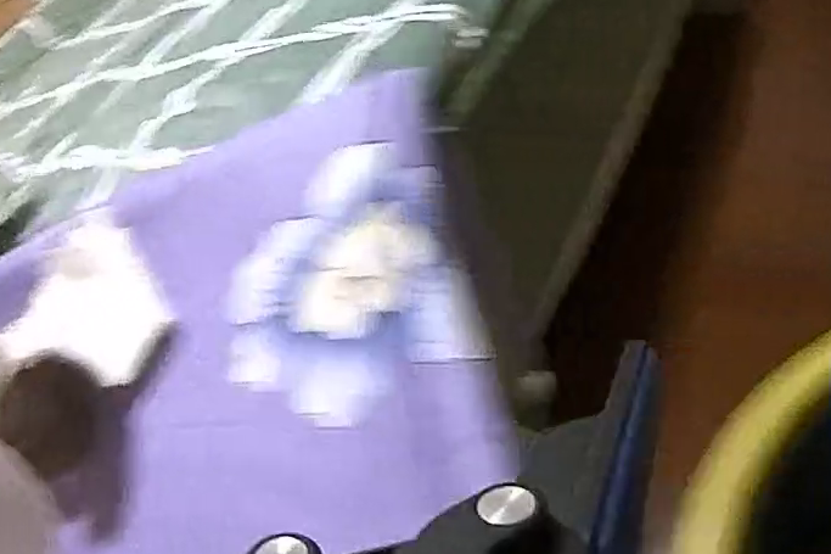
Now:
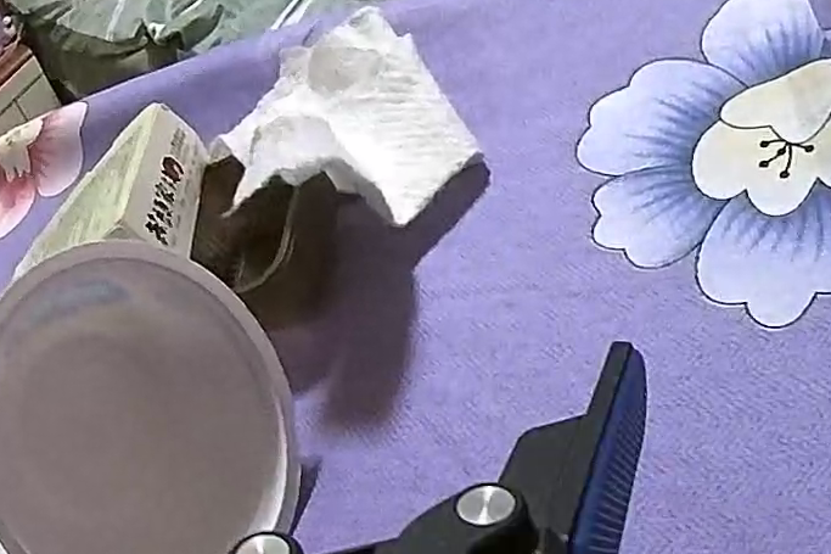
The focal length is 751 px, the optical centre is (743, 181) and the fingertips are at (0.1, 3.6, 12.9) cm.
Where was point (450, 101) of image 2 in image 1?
[152, 279]
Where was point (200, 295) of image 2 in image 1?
out of view
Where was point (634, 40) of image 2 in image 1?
[272, 205]
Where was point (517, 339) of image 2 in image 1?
[194, 460]
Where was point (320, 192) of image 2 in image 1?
[60, 369]
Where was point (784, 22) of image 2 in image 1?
[367, 170]
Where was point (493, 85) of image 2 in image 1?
[180, 261]
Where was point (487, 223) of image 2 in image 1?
[180, 373]
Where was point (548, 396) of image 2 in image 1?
[210, 500]
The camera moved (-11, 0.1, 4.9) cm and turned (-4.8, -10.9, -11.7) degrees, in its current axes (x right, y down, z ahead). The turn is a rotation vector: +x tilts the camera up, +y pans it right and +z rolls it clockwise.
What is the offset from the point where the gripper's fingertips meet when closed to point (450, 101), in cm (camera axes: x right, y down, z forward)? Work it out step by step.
Same point in image 1: (152, 279)
Lens distortion: too large to triangulate
Depth: about 27.3 cm
Right of the camera: about -11.3 cm
Down from the camera: about -3.1 cm
Offset = (right, down, depth) - fingertips = (-11.3, -3.1, 27.3) - (0.1, 3.6, 12.9) = (-11.4, -6.7, 14.4) cm
Would closing now pinch that exact spot? no
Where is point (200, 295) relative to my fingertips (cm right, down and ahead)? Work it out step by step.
Same point in image 1: out of view, so can't triangulate
Depth: about 14.1 cm
Right of the camera: about -12.8 cm
Down from the camera: about 2.7 cm
Offset = (right, down, depth) - fingertips = (-12.8, 2.7, 14.1) - (0.1, 3.6, 12.9) = (-12.9, -0.9, 1.2) cm
Would closing now pinch that exact spot? no
